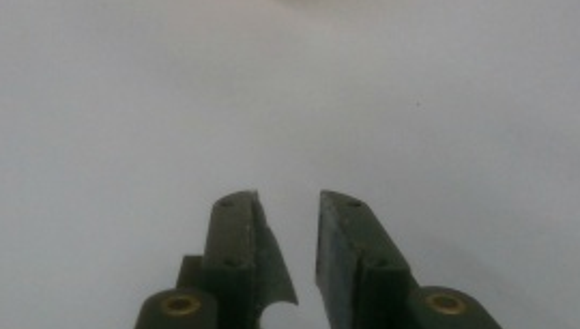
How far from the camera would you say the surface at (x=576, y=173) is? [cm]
Approximately 17.2 centimeters.
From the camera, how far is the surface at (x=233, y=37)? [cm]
Approximately 19.7 centimeters.
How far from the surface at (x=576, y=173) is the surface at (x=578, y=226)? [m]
Approximately 0.020 meters.
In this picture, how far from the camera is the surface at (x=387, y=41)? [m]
Approximately 0.195 meters.
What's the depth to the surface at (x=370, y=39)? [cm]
Approximately 19.6 centimeters.
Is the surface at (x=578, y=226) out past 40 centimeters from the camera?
No.
